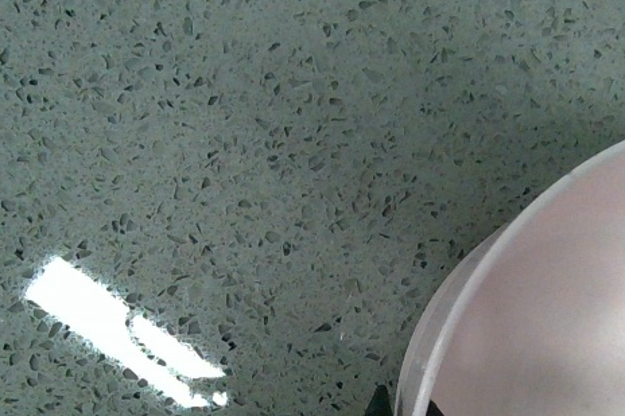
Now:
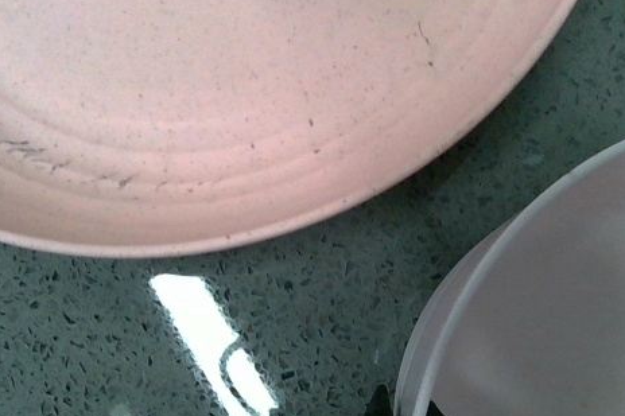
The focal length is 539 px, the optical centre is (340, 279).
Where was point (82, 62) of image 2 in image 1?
out of view
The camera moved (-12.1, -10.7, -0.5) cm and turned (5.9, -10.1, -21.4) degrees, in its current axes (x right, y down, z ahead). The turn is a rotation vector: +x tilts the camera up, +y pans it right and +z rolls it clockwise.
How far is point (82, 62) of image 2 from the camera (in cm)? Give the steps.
Match in image 1: out of view, so can't triangulate
Estimated depth ≈ 14.7 cm
